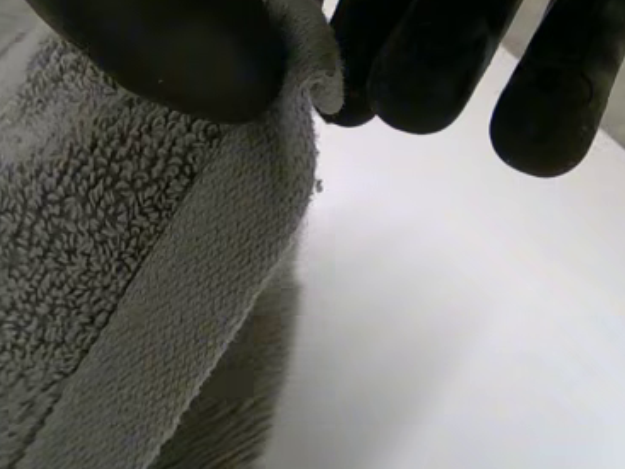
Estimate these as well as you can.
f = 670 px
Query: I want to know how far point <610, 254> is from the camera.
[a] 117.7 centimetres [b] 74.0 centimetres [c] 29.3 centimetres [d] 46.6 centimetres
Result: d
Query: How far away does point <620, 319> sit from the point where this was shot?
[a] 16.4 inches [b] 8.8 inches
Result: a
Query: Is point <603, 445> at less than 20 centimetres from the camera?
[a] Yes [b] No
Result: b
